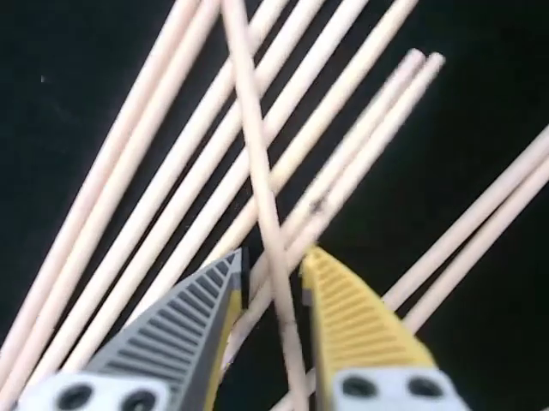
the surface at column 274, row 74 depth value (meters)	0.119
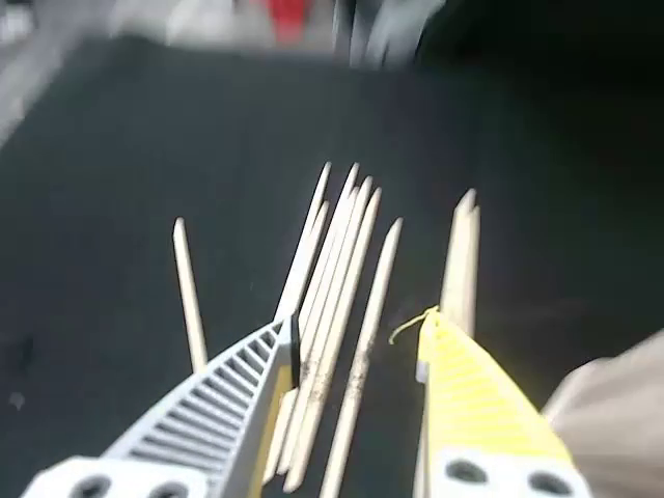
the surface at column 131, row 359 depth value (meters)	0.305
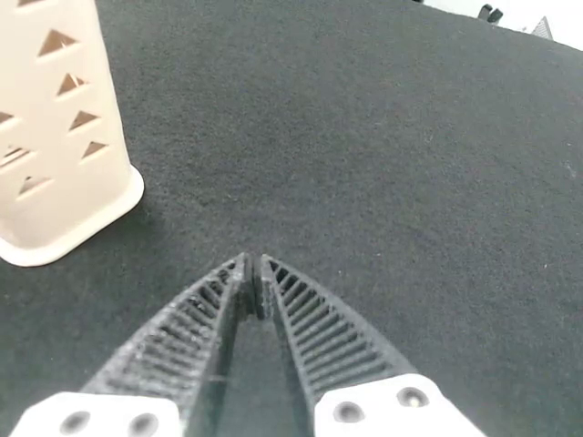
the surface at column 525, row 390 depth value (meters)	0.178
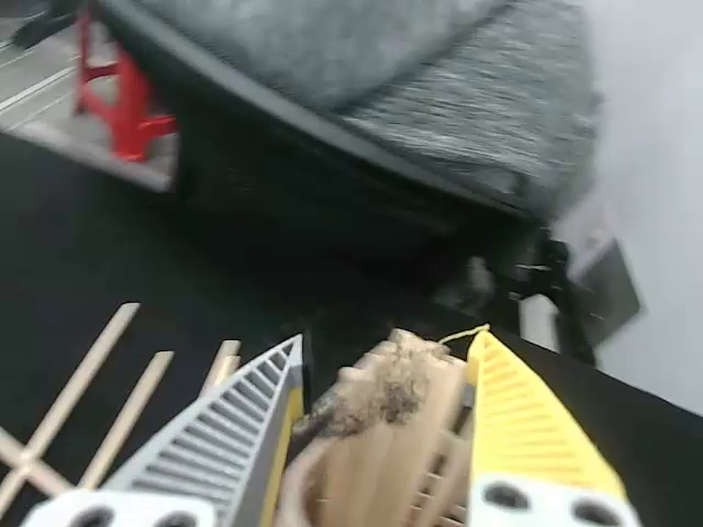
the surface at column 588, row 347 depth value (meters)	1.320
